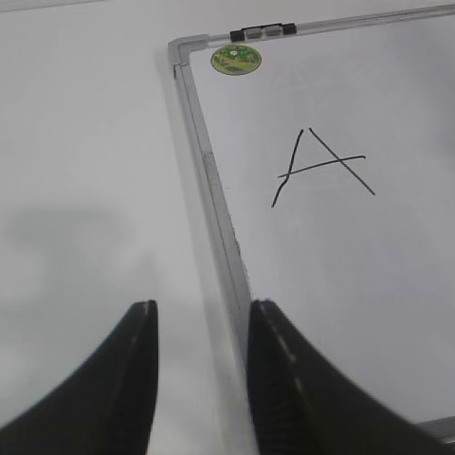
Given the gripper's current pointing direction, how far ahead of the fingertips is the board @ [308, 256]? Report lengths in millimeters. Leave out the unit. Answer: 227
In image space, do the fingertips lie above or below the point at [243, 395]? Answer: above
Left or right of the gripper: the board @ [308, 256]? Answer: right
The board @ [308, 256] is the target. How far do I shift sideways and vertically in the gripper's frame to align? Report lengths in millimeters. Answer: 84 right, 86 down
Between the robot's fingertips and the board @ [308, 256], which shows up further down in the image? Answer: the robot's fingertips
